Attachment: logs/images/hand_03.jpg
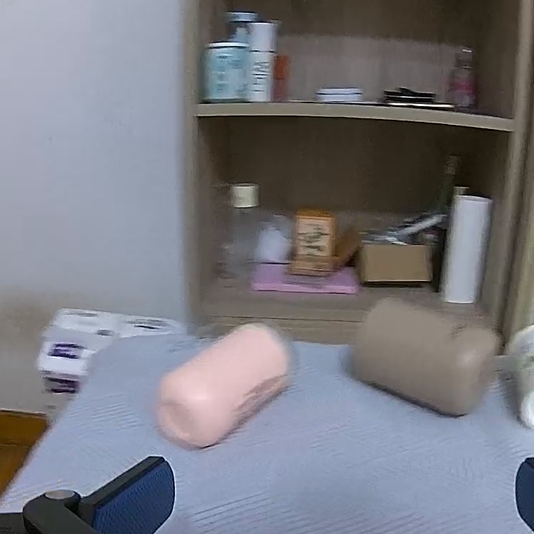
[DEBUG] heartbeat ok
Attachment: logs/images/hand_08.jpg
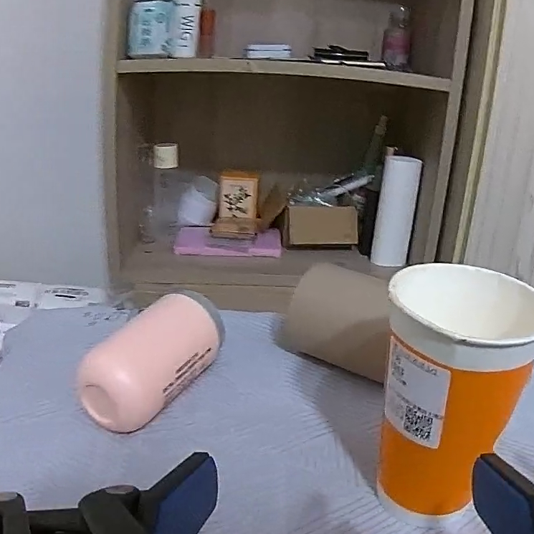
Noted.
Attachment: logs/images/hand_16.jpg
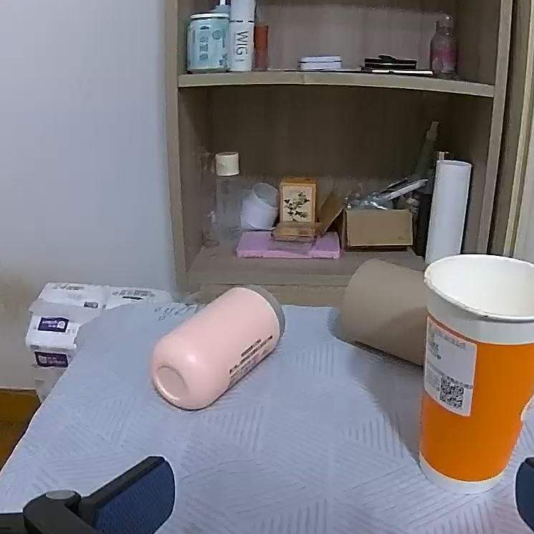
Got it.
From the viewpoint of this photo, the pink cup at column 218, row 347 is 0.378 m away.
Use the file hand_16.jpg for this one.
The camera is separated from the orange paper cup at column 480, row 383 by 0.277 m.
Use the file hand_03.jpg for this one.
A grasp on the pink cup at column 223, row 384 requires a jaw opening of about 0.060 m.
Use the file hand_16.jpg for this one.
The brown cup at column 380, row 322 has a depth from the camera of 0.442 m.
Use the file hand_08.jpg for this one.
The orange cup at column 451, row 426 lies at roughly 0.249 m from the camera.
